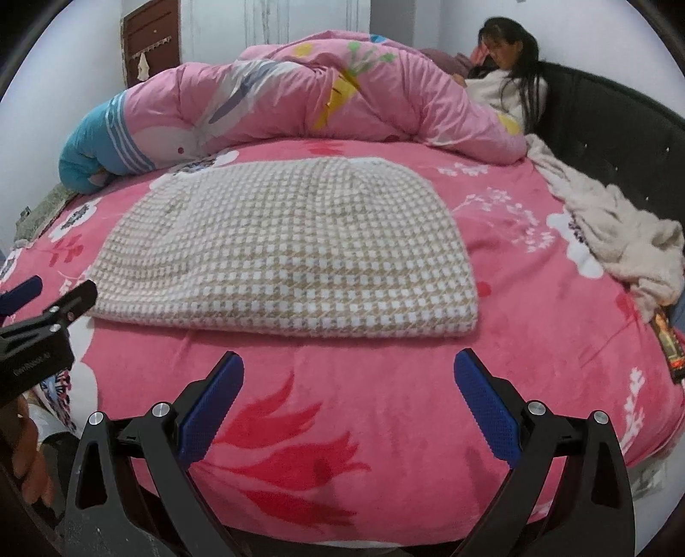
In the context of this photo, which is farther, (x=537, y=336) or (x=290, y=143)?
(x=290, y=143)

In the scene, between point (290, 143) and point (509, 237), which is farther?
point (290, 143)

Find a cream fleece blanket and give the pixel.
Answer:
(612, 232)

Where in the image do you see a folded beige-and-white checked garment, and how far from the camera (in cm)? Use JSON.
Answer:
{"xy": [291, 253], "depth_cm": 23.6}

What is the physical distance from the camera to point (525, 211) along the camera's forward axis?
379 mm

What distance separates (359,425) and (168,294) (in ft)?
0.700

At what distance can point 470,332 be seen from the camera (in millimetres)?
220

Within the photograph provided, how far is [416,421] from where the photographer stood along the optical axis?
0.580 feet

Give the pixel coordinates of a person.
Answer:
(510, 73)

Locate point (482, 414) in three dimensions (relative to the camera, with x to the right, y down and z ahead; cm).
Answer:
(5.1, 5.1, 8.2)

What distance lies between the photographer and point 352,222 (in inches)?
10.95

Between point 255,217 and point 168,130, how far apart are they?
1.913ft

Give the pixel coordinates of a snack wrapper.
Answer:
[668,343]

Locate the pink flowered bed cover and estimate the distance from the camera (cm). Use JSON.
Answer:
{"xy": [535, 343], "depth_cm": 20.4}

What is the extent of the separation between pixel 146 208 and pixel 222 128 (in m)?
0.410

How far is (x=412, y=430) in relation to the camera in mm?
171

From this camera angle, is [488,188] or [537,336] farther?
[488,188]

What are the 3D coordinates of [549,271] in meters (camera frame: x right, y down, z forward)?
(0.263, -0.013, 0.275)

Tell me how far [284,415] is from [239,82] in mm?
734

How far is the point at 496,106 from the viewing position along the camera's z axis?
662mm

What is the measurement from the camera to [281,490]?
137 mm

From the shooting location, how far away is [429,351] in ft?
0.717

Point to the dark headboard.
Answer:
[621, 142]
